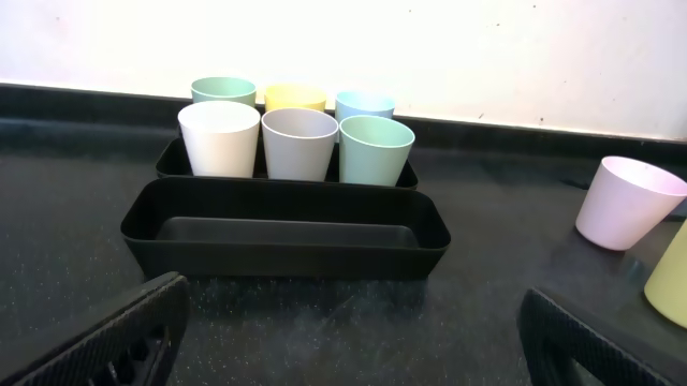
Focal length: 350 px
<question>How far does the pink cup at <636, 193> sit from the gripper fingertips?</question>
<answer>I'd put it at 14.7 in.</answer>
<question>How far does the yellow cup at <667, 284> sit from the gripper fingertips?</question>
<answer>I'd put it at 13.9 in.</answer>
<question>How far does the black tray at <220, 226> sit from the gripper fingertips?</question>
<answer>I'd put it at 10.1 in.</answer>
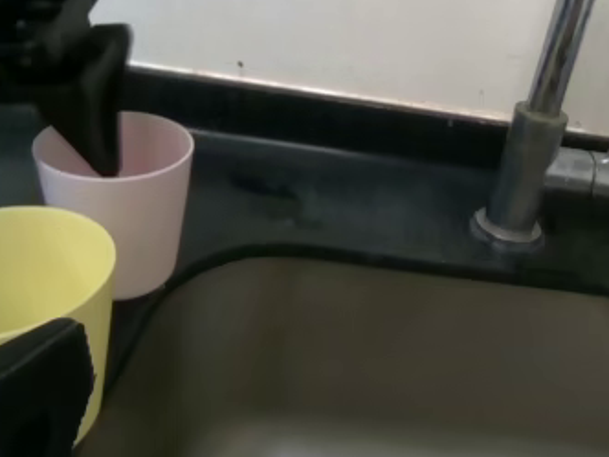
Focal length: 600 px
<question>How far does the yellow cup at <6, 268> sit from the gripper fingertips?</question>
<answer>I'd put it at 8.5 in.</answer>
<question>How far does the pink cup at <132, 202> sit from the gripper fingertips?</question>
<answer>I'd put it at 8.8 in.</answer>
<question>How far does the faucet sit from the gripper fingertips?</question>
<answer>I'd put it at 12.9 in.</answer>
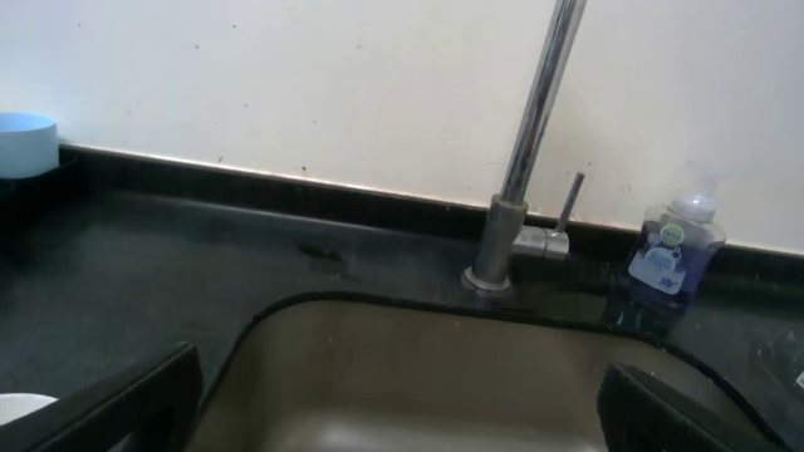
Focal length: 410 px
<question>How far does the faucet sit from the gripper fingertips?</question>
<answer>I'd put it at 12.9 in.</answer>
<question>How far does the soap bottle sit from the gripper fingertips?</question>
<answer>I'd put it at 17.5 in.</answer>
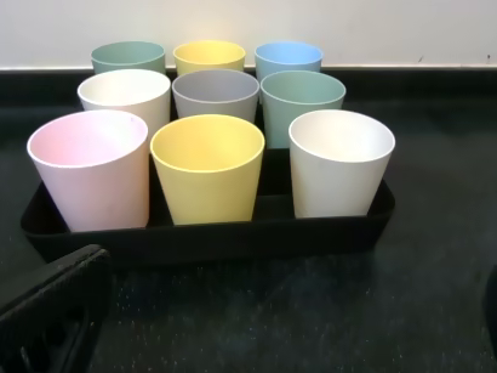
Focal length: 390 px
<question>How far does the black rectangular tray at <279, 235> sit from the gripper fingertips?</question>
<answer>I'd put it at 7.1 in.</answer>
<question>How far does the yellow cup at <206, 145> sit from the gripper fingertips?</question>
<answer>I'd put it at 8.6 in.</answer>
